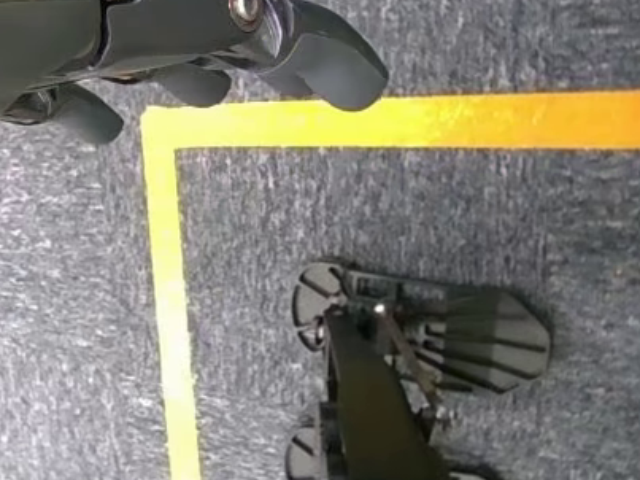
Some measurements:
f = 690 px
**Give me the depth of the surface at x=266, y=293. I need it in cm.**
78.1 cm from the camera.

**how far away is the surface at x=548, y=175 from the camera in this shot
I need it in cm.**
65.3 cm from the camera.

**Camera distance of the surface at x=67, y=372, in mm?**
Roughly 932 mm.

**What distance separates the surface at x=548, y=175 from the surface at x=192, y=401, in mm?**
Roughly 486 mm in a straight line.

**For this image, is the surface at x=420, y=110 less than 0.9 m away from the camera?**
Yes.

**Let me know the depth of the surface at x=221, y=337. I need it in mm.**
Close to 816 mm.

